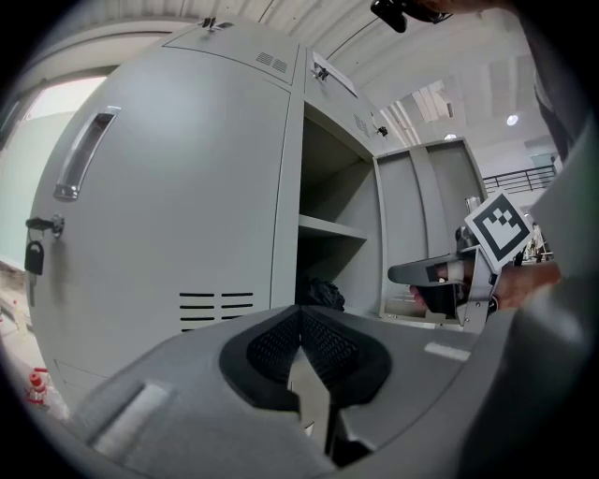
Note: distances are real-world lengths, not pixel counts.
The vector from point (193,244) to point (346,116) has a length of 42.4cm.
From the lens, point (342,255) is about 42.8cm away.
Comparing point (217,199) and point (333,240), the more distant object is point (333,240).
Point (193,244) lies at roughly 10.6cm from the camera.
